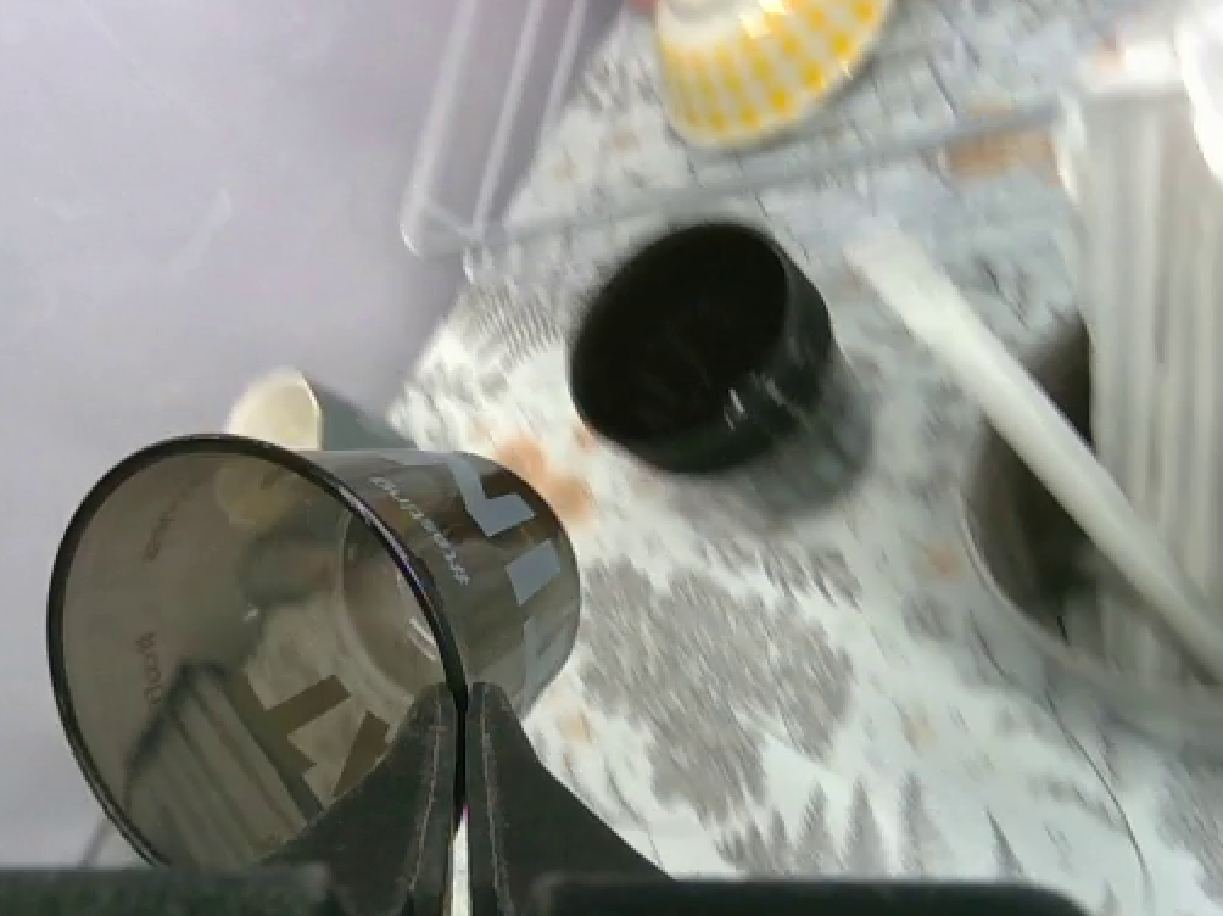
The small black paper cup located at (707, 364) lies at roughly 384 millimetres from the camera.
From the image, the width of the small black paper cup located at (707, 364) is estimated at 80 millimetres.
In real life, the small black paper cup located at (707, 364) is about 116 millimetres long.
